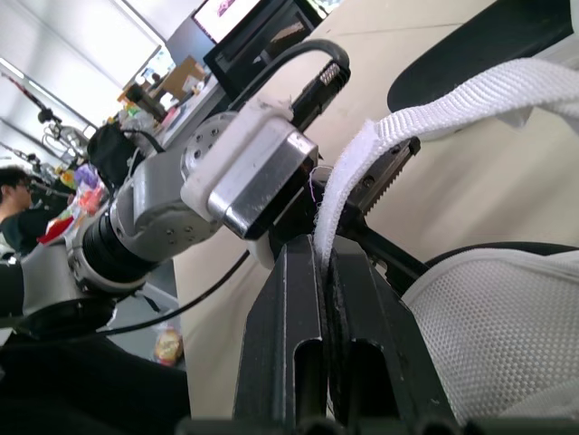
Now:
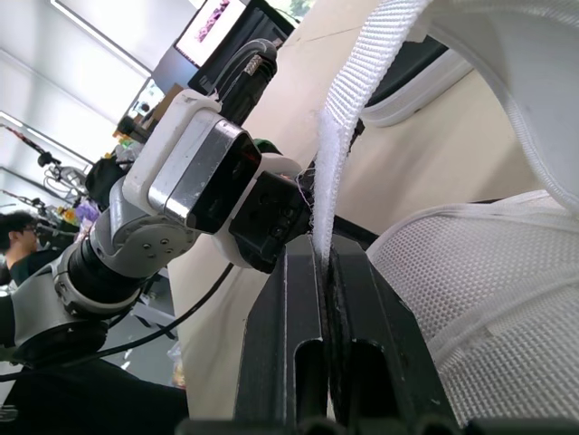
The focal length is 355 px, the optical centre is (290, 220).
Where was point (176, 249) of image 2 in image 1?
[198, 237]
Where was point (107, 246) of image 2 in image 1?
[128, 227]
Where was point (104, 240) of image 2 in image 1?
[125, 220]
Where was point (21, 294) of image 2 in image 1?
[31, 264]
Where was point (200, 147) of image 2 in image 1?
[267, 157]
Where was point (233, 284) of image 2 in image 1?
[245, 277]
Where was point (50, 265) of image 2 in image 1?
[63, 237]
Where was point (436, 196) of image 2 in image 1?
[475, 224]
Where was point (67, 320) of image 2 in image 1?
[77, 295]
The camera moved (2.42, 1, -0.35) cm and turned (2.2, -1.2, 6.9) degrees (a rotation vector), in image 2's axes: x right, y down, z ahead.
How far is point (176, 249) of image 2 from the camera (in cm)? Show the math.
In image 1: (198, 237)
Lens distortion: small
Corrected for the turn = (198, 237) rotated by (-2.2, 1.2, -6.9) degrees = (209, 261)
Parallax in x = 209 - 176 = 33 px
Pixels from centre = 209 - 290 = -81 px
Depth = (focal length * move right - pixels from centre * move ahead) / parallax = (355 * 2.42 - (-81) * (-0.35)) / 33 = (859.1 - 28.35) / 33 = 830.75 / 33 = 25.2 cm
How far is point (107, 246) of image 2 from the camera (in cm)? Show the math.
In image 1: (128, 227)
Lens distortion: small
Corrected for the turn = (128, 227) rotated by (-2.2, 1.2, -6.9) degrees = (139, 259)
Parallax in x = 139 - 107 = 32 px
Pixels from centre = 139 - 290 = -151 px
Depth = (focal length * move right - pixels from centre * move ahead) / parallax = (355 * 2.42 - (-151) * (-0.35)) / 32 = (859.1 - 52.85) / 32 = 806.25 / 32 = 25.2 cm
